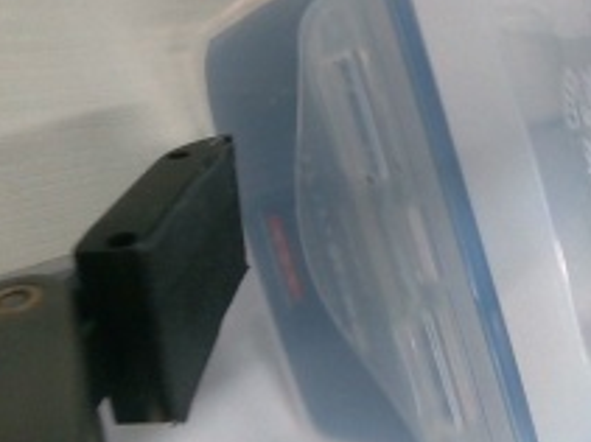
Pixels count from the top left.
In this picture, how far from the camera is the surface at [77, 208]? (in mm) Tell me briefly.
From the viewpoint of this photo, the surface at [77, 208] is 133 millimetres away.
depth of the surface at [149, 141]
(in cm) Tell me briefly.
The distance between the lens and the surface at [149, 141] is 14.8 centimetres.
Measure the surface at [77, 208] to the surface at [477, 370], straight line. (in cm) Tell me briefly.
The surface at [77, 208] and the surface at [477, 370] are 8.6 centimetres apart.
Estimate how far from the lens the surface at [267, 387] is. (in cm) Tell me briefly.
From the lens, the surface at [267, 387] is about 15.5 centimetres away.
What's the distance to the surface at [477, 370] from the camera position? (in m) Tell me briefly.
The surface at [477, 370] appears at a camera distance of 0.106 metres.
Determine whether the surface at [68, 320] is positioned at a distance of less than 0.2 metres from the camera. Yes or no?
yes
